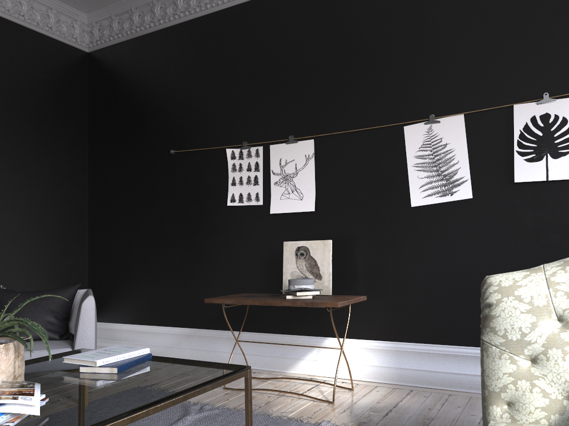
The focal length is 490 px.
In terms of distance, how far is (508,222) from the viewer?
3581mm

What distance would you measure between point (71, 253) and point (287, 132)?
9.49 feet

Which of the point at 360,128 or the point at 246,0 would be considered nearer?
the point at 360,128

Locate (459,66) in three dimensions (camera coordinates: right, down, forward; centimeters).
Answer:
(135, -121, 380)

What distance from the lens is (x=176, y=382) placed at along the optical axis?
6.23ft

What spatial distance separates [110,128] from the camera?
5.66 m

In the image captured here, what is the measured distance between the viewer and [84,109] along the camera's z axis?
5814 mm

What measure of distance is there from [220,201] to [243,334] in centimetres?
131

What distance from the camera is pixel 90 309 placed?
3.38 metres

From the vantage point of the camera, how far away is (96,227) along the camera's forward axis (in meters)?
5.70

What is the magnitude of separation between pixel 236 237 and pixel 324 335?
126cm

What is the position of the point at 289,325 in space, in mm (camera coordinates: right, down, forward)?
(42, 927, 4424)

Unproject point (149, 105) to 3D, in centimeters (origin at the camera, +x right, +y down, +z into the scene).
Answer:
(-148, -129, 538)

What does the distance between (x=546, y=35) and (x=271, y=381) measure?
3358mm

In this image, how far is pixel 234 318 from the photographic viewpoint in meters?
4.72

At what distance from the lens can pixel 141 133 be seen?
5417 mm

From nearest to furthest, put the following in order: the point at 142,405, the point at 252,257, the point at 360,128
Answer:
the point at 142,405 → the point at 360,128 → the point at 252,257

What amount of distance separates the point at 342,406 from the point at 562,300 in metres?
1.94

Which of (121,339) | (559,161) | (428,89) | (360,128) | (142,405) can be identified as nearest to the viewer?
(142,405)

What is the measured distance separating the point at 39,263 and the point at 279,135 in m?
2.91

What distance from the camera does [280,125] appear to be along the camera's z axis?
4.56m

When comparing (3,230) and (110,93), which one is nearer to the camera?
(3,230)

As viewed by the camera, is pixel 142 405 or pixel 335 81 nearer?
pixel 142 405
